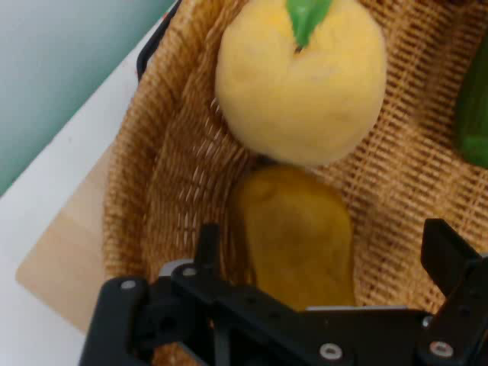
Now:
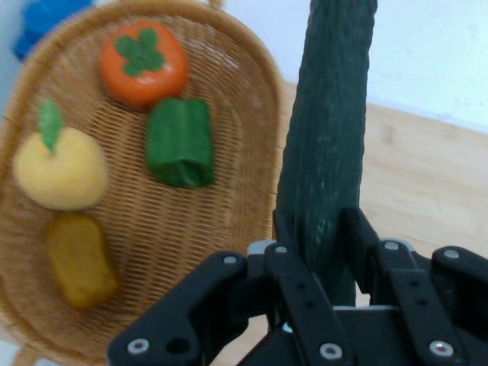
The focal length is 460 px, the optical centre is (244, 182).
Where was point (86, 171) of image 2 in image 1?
[362, 100]
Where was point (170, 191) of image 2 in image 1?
[460, 168]
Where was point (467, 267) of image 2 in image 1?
out of view
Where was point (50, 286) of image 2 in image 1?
hidden
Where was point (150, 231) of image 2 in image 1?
[409, 236]
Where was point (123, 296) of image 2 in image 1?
hidden
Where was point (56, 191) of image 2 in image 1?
[292, 125]
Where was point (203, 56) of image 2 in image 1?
out of view
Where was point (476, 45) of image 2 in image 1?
out of view
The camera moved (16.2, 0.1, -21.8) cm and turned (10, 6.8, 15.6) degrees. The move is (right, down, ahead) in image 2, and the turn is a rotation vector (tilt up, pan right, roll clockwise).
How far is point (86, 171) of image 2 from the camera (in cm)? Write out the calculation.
In image 1: (362, 100)
Lens distortion: small
Corrected for the turn = (362, 100) rotated by (-10, -6.8, -15.6) degrees = (290, 161)
Disparity in x = 290 − 86 = 204 px
Pixels from centre = 290 − 244 = 46 px
Depth = (focal length × move right − pixels from centre × move ahead) ÷ disparity = (460 × 16.2 − 46 × (-21.8)) ÷ 204 = (7452 − (-1002.8)) ÷ 204 = 8454.8 ÷ 204 = 41.4 cm
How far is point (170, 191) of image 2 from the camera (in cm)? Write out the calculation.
In image 1: (460, 168)
Lens distortion: small
Corrected for the turn = (460, 168) rotated by (-10, -6.8, -15.6) degrees = (397, 199)
Disparity in x = 397 − 170 = 227 px
Pixels from centre = 397 − 244 = 153 px
Depth = (focal length × move right − pixels from centre × move ahead) ÷ disparity = (460 × 16.2 − 153 × (-21.8)) ÷ 227 = (7452 − (-3335.4)) ÷ 227 = 10787.4 ÷ 227 = 47.5 cm
